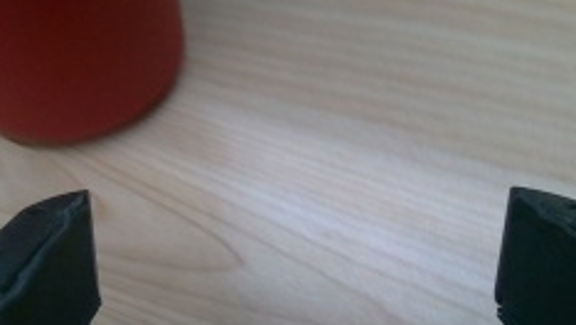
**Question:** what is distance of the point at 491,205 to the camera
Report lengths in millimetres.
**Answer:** 146 mm

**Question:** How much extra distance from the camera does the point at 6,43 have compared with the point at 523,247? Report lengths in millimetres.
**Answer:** 35 mm

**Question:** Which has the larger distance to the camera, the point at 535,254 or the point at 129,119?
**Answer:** The point at 129,119

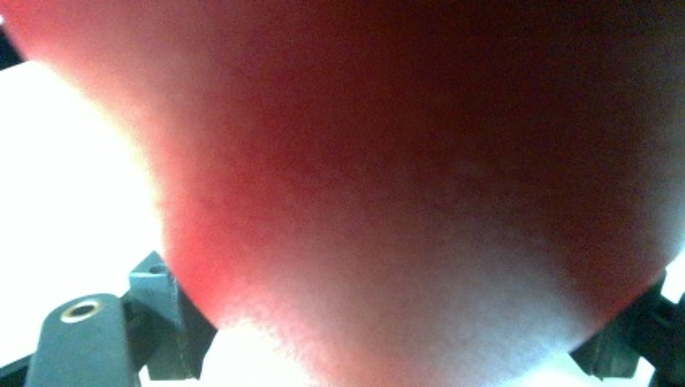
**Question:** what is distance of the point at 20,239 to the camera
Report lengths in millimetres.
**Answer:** 179 mm

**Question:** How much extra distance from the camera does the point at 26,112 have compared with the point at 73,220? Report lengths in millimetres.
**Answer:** 77 mm

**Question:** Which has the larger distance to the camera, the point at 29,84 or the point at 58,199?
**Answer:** The point at 29,84

